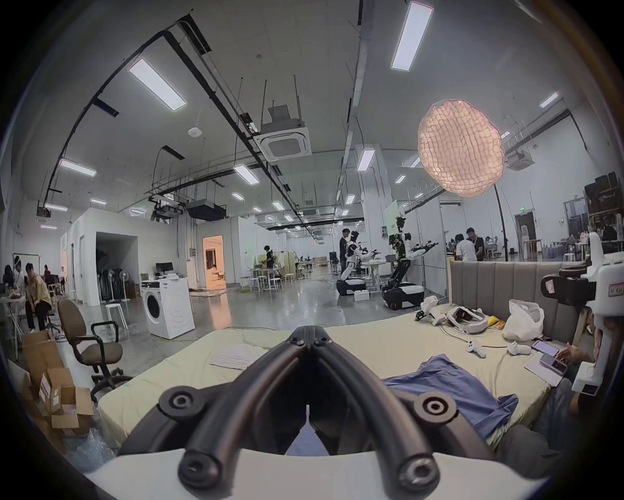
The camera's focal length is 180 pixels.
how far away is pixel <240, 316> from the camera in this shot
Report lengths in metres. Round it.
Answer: 3.3 m
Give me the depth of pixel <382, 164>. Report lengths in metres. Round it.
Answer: 6.4 m
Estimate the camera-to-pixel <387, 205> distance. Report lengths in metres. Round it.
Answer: 6.3 m
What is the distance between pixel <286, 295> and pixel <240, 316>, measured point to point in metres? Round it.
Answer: 1.9 m
